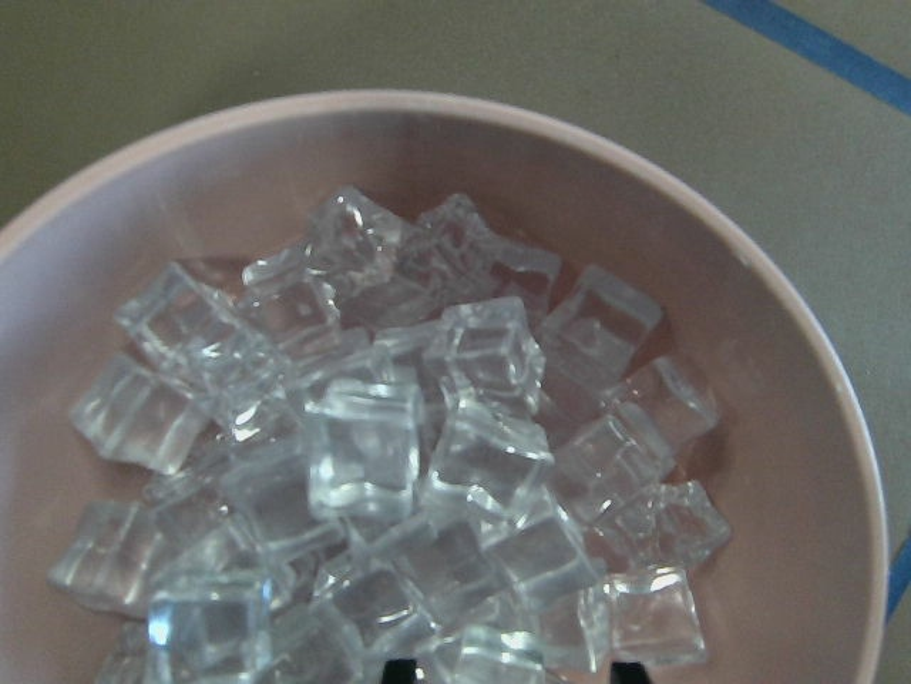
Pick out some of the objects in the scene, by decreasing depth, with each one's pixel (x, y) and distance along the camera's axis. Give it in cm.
1. clear plastic cube: [654, 614]; 17.8 cm
2. clear plastic cube: [574, 631]; 17.6 cm
3. clear plastic cube: [114, 555]; 17.1 cm
4. clear plastic cube: [605, 465]; 17.1 cm
5. clear plastic cube: [681, 406]; 16.8 cm
6. clear plastic cube: [590, 341]; 16.8 cm
7. clear plastic cube: [545, 560]; 16.8 cm
8. clear plastic cube: [298, 312]; 16.7 cm
9. clear plastic cube: [130, 413]; 16.7 cm
10. clear plastic cube: [387, 616]; 16.5 cm
11. clear plastic cube: [451, 574]; 16.4 cm
12. clear plastic cube: [353, 242]; 16.4 cm
13. clear plastic cube: [490, 345]; 16.3 cm
14. clear plastic cube: [483, 460]; 16.0 cm
15. clear plastic cube: [271, 492]; 15.7 cm
16. clear plastic cube: [365, 460]; 15.3 cm
17. pink bowl: [797, 592]; 15.2 cm
18. clear plastic cube: [204, 629]; 14.8 cm

